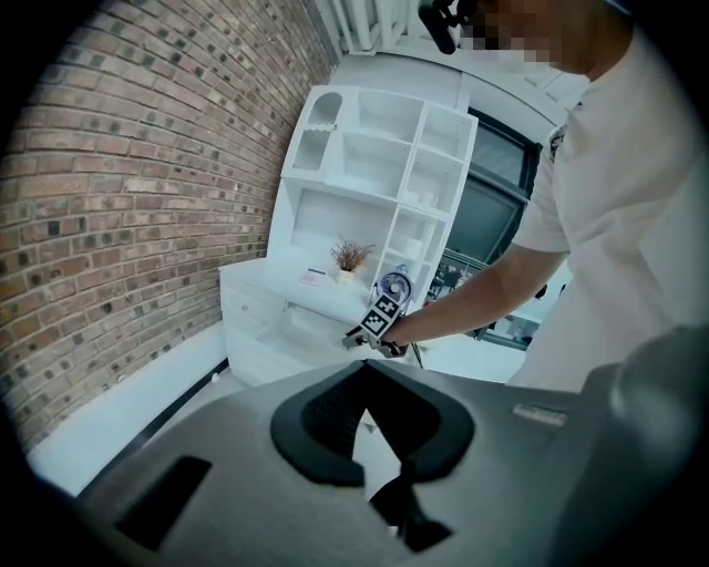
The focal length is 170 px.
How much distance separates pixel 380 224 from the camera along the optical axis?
1.074m

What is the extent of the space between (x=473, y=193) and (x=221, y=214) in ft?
6.363

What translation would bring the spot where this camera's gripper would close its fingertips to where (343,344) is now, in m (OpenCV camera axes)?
(-0.049, 0.137, 0.375)

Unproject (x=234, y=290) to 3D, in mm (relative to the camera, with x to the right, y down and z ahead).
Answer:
(-581, 41, 684)

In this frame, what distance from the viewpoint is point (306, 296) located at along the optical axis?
2.282 feet

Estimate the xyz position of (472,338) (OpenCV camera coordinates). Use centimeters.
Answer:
(121.5, 59.8, 151.9)

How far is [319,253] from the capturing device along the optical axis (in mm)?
1200

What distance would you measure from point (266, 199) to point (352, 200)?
1.913 feet

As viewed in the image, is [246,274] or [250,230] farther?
[250,230]

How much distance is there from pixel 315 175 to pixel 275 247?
20.69 inches

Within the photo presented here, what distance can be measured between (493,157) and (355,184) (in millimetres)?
1550

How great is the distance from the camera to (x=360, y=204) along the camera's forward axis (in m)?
1.068

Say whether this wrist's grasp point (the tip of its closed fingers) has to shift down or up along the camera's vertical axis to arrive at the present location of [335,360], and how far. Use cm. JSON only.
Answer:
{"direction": "down", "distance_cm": 22.6}

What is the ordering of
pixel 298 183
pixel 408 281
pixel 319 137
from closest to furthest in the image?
pixel 408 281, pixel 319 137, pixel 298 183

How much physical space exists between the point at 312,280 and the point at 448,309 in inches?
26.10

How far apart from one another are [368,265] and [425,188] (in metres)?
0.629

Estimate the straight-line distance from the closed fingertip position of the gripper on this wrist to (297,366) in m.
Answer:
0.358

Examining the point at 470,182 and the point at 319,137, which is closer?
the point at 319,137

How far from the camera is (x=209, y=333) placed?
781mm

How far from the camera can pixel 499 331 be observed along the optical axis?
165.2 centimetres

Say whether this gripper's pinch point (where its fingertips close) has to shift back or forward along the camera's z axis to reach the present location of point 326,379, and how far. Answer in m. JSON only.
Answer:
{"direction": "back", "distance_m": 0.026}

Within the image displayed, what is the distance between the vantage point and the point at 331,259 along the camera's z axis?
1.198 m

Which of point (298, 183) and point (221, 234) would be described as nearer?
point (221, 234)

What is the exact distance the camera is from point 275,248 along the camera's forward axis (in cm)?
104.0

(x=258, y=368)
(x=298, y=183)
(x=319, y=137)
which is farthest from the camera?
(x=298, y=183)

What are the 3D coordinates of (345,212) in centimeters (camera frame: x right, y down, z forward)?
(-8.6, -48.4, 110.1)

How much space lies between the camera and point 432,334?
1.086ft
